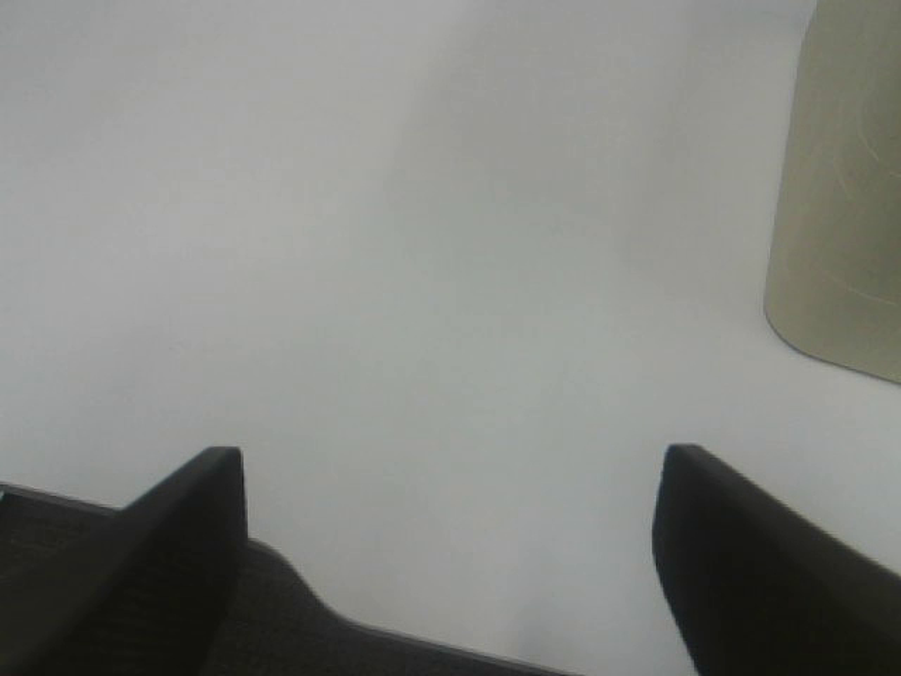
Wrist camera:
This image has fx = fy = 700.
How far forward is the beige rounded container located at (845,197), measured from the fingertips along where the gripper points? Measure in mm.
201mm
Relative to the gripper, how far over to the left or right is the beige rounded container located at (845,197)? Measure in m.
Right 0.18m
